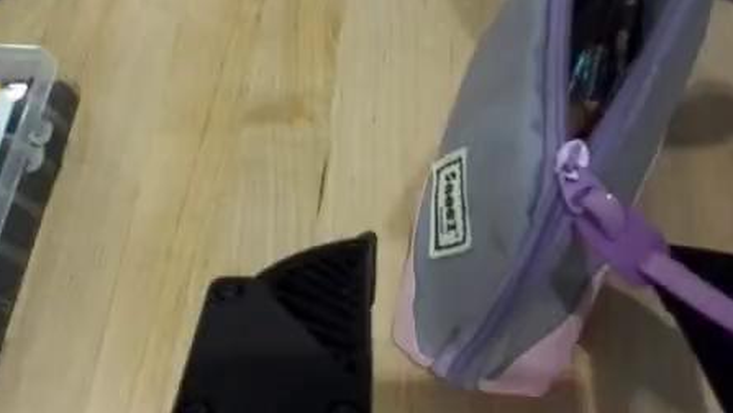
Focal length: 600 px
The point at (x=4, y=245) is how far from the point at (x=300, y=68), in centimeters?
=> approximately 16.6 cm
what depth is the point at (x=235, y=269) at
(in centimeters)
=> approximately 28.1 cm
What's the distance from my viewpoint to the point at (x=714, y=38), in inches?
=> approximately 12.4 in
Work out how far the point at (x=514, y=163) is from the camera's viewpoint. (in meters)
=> approximately 0.198 m
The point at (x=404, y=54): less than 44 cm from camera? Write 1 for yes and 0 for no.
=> 1
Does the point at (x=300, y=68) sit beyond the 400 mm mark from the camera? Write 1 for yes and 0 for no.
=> 0
